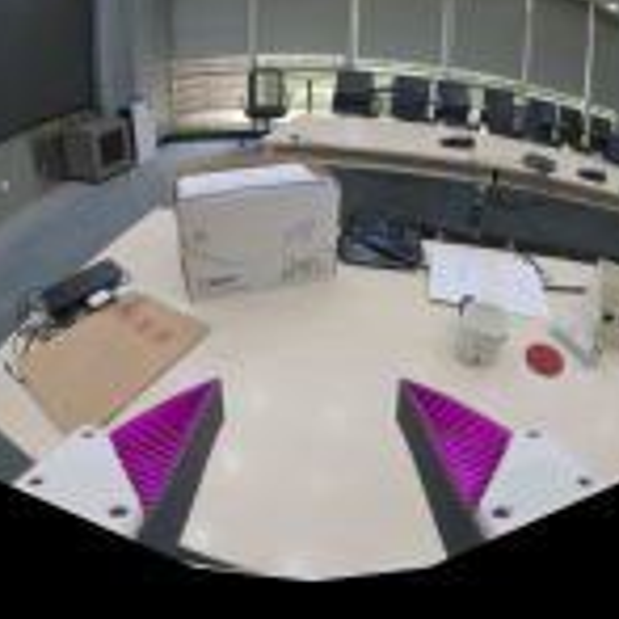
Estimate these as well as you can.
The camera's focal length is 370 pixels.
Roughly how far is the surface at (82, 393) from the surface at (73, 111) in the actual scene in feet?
13.3
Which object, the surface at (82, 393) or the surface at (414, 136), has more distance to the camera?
surface at (414, 136)
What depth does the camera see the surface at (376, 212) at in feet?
7.3
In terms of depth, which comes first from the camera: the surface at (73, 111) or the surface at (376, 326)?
surface at (376, 326)
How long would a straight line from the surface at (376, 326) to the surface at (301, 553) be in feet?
1.5
